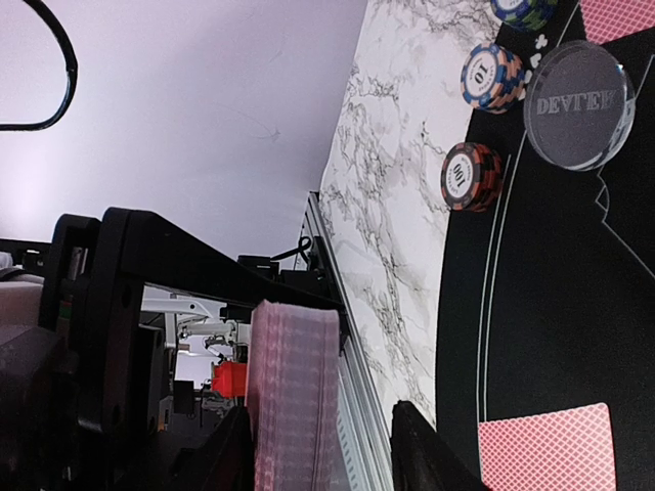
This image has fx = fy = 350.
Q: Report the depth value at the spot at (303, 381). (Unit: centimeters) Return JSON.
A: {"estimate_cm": 7.7}
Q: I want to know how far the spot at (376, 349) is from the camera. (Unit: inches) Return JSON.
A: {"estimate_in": 12.8}
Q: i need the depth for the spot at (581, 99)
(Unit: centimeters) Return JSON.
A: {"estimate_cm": 11.4}
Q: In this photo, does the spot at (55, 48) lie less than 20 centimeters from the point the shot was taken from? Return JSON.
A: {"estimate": false}
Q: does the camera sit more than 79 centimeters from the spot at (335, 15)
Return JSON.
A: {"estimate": false}
